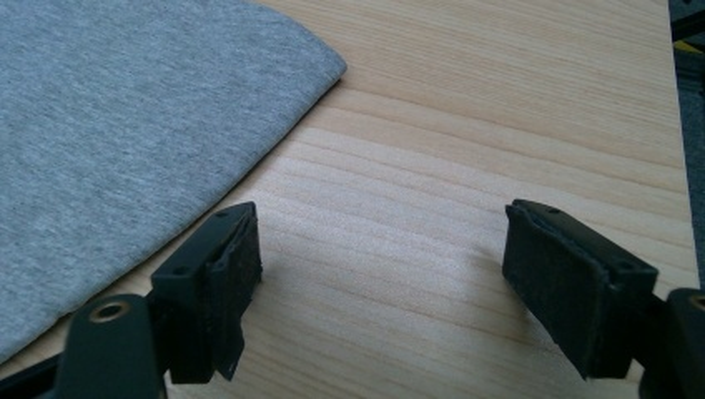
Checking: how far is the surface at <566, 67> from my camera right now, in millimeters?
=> 151 millimeters
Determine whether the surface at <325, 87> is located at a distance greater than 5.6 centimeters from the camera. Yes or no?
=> yes
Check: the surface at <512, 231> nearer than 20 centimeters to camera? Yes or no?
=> yes
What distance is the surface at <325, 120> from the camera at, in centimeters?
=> 14.0 centimeters
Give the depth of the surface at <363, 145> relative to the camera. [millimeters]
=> 135 millimeters
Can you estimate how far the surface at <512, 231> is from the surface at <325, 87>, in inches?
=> 3.4 inches
